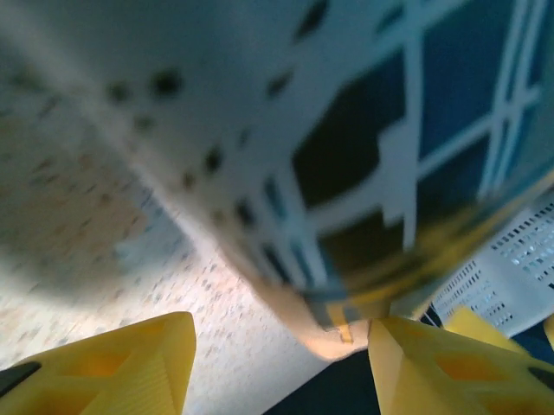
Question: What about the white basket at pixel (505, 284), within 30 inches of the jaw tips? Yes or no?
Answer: yes

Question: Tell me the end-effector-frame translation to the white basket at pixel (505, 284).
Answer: right 10.1 inches; down 7.2 inches; forward 9.4 inches

